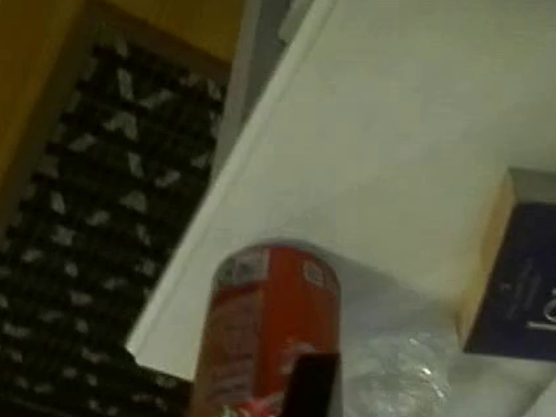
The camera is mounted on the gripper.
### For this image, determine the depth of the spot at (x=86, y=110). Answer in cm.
roughly 116 centimetres

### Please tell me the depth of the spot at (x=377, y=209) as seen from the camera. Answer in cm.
roughly 45 centimetres

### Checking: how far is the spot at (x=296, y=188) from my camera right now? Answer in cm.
roughly 45 centimetres

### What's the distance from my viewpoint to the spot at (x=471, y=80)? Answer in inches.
roughly 16 inches

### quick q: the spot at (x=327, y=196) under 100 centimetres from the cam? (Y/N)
Y

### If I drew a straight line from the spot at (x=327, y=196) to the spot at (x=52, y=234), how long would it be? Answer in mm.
roughly 882 millimetres

